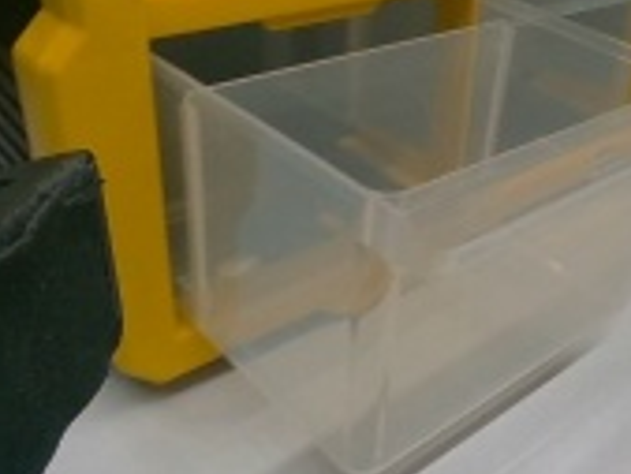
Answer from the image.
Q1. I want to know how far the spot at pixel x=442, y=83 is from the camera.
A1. around 245 mm

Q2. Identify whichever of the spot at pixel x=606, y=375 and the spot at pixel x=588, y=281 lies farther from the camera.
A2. the spot at pixel x=606, y=375

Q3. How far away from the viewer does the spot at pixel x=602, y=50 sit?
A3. around 228 mm

